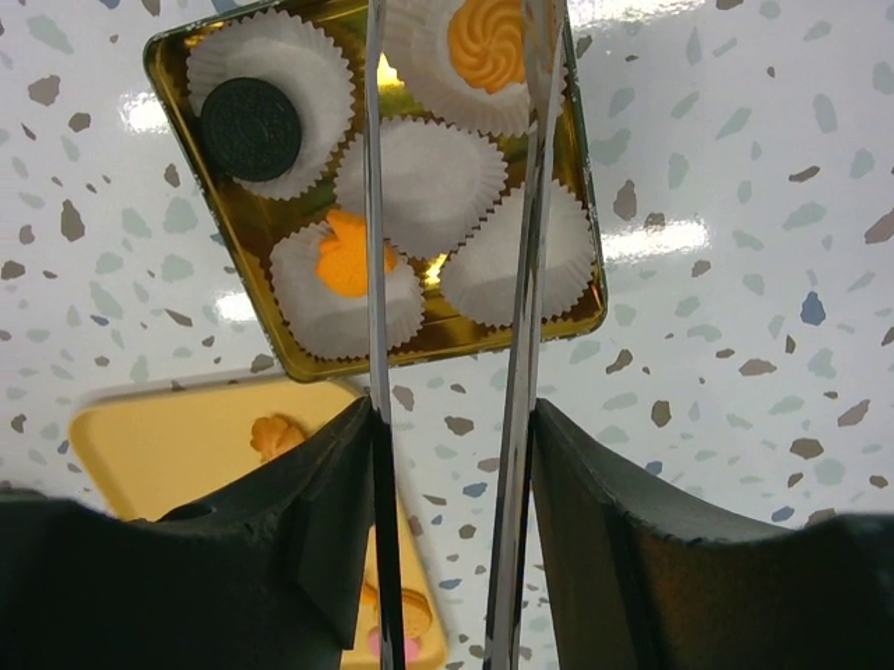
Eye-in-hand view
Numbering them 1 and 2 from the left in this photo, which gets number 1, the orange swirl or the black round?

The black round.

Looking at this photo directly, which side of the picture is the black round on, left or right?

Left.

